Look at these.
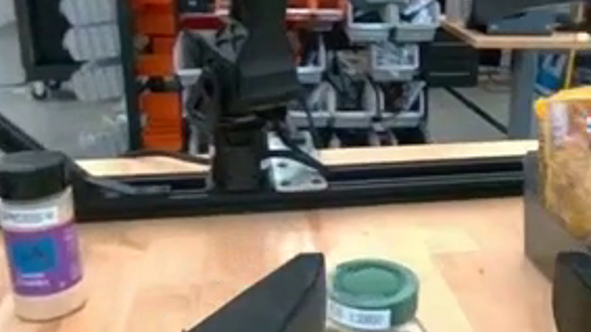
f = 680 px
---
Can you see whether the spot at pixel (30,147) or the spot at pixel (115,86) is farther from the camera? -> The spot at pixel (115,86) is deeper.
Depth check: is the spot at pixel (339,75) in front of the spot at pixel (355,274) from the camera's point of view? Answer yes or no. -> No
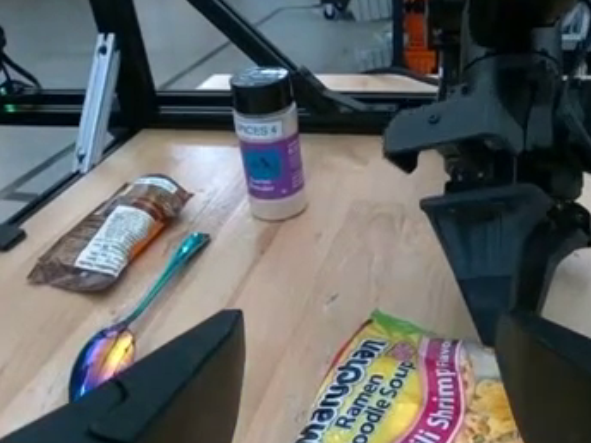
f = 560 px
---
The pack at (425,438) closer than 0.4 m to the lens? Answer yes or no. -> Yes
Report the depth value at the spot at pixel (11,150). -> Roughly 2.831 m.
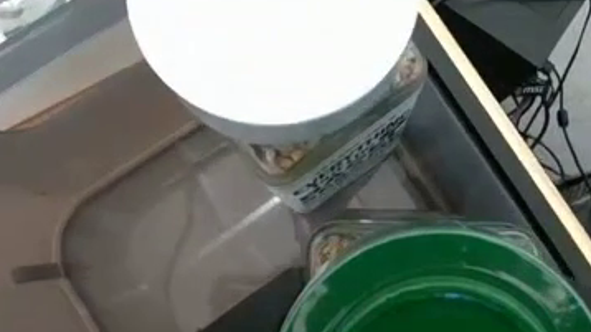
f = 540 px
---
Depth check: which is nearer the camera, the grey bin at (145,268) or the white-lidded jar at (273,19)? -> The white-lidded jar is closer.
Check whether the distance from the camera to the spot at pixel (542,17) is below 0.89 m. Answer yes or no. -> Yes
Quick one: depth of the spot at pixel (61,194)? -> Approximately 0.214 m.
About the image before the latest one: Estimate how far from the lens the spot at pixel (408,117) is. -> The camera is 0.276 m from the spot at pixel (408,117).
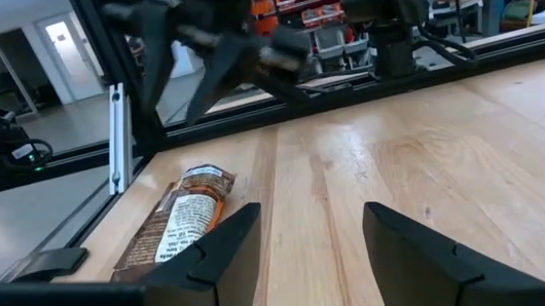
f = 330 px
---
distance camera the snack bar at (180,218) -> I'd say 0.262 m.
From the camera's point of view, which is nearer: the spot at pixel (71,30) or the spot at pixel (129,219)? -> The spot at pixel (129,219) is closest.
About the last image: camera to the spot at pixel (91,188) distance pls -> I'd say 0.437 m.
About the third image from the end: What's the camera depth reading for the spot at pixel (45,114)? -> It's roughly 0.697 m from the lens.
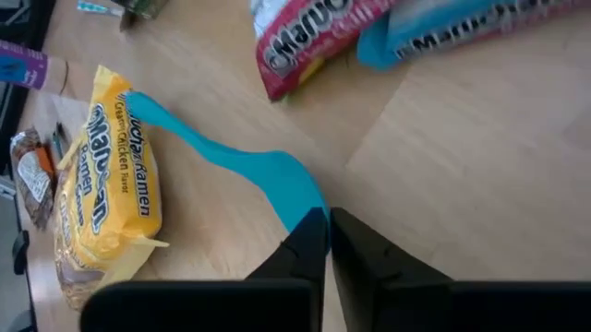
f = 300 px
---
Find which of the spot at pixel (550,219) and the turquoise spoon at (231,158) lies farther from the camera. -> The turquoise spoon at (231,158) is further away.
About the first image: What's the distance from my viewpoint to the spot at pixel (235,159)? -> Somewhere near 0.656 m.
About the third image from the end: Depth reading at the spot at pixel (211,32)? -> Roughly 0.082 m.
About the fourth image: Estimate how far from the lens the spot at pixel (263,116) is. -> 0.466 m or so.
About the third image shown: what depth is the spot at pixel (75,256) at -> It's roughly 0.215 m from the lens.
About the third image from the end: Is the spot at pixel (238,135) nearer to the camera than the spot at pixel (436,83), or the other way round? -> The spot at pixel (238,135) sits closer.
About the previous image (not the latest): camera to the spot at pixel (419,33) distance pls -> It's about 0.440 m away.
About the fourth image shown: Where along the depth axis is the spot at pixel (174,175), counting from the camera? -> I'd say 0.401 m.
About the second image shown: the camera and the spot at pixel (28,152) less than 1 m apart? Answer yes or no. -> No
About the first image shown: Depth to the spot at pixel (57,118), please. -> Roughly 3.510 m from the viewpoint.
